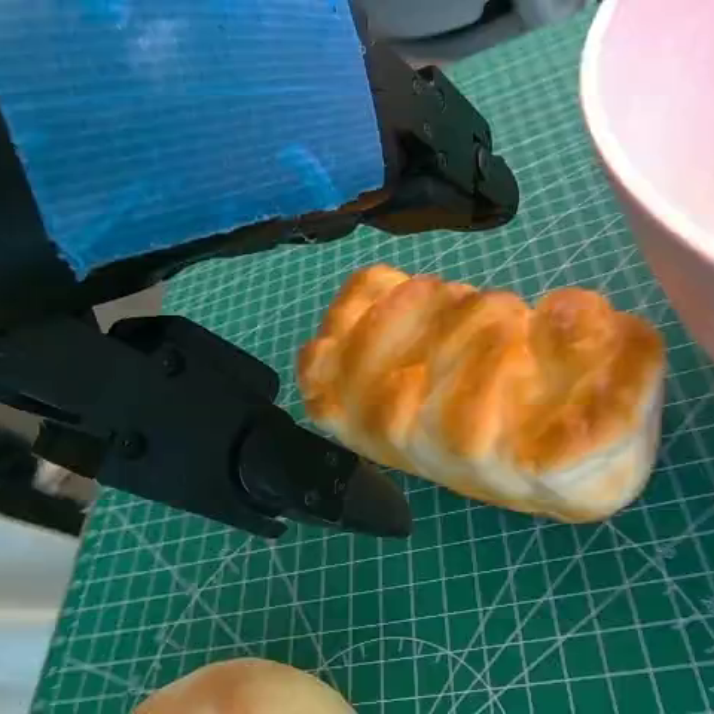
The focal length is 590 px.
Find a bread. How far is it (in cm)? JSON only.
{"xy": [510, 402], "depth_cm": 14.3}
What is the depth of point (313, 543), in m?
0.186
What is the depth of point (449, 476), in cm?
15.7
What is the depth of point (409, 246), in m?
0.265
